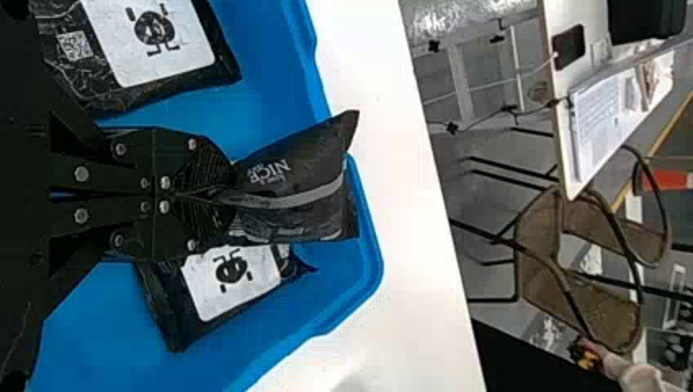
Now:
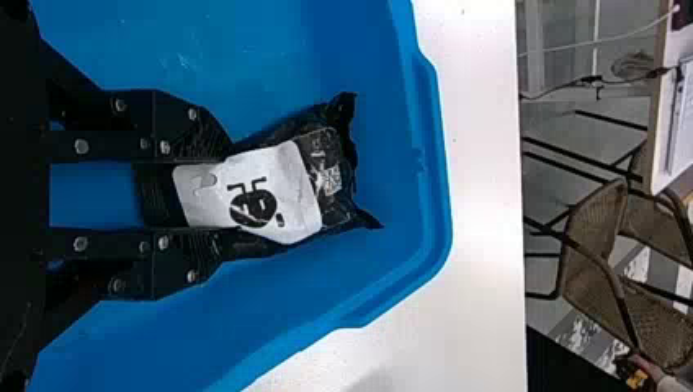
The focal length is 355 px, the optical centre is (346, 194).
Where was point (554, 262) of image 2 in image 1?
[510, 267]
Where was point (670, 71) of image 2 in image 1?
[562, 100]
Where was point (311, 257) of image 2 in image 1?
[287, 291]
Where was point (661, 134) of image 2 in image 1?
[566, 150]
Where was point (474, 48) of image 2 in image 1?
[391, 120]
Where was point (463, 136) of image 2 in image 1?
[392, 184]
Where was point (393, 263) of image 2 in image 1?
[345, 287]
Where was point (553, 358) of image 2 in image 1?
[518, 355]
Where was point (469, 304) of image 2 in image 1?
[419, 312]
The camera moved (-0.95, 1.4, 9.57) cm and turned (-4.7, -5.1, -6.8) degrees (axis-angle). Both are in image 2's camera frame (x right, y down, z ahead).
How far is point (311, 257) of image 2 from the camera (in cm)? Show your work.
Same point in image 1: (287, 291)
Lens distortion: small
Corrected for the turn = (287, 291) rotated by (4.7, 5.1, 6.8) degrees = (311, 254)
Disparity in y = 254 - 257 = -3 px, too small to triangulate
Depth ≈ 22.4 cm
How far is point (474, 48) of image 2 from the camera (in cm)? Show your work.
Same point in image 1: (391, 120)
Lens distortion: small
Corrected for the turn = (391, 120) rotated by (4.7, 5.1, 6.8) degrees = (435, 96)
Disparity in y = 96 - 48 = 48 px
Pixels from centre = 96 - 194 = -98 px
Depth = (focal length · move down - pixels from centre · move ahead) / disparity = (355 · 1.4 - (-98) · 9.57) / 48 = (497 - (-937.86)) / 48 = 1434.86 / 48 = 29.9 cm
